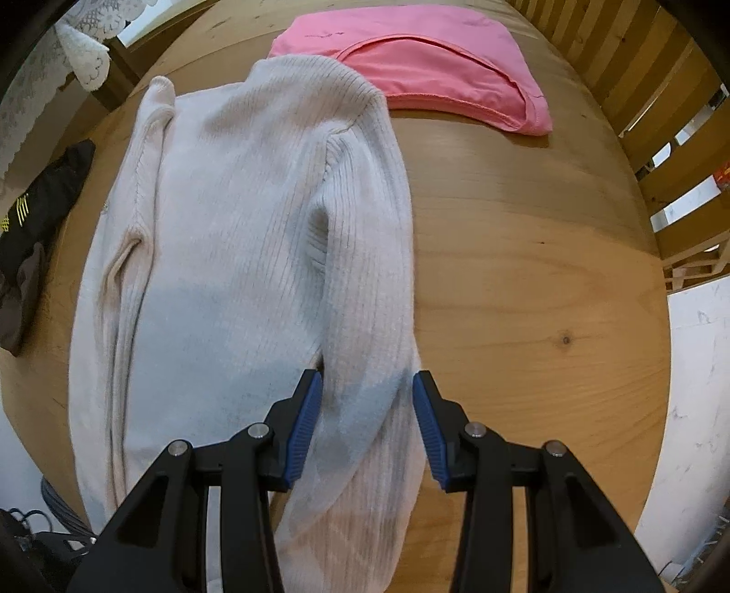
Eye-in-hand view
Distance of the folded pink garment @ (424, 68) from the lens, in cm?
about 18.6 centimetres
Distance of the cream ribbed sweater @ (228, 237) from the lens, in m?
about 0.158 metres
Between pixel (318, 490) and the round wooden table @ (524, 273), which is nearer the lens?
pixel (318, 490)
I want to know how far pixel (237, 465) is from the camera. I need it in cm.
about 6.1 centimetres
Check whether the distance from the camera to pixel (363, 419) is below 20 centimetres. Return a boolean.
true
